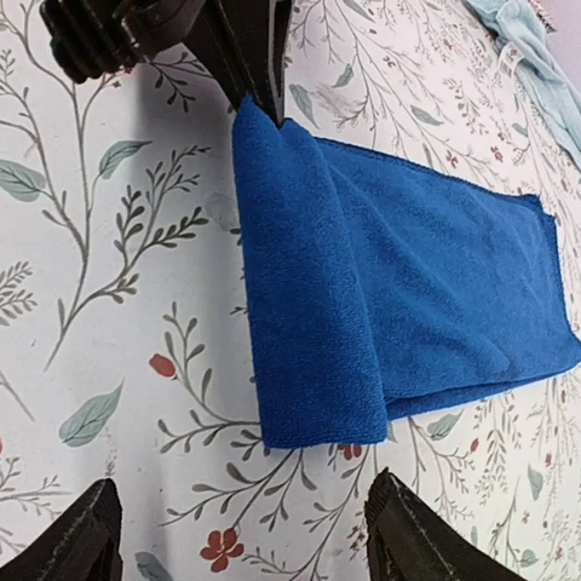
[INFO] the cloth near <404, 285> sideways correction (cm; count right as positive): 8.1
[INFO] wrist cam up-down from the tool axis to the cloth near <404, 285> (cm; use signs: + is up): 0.6
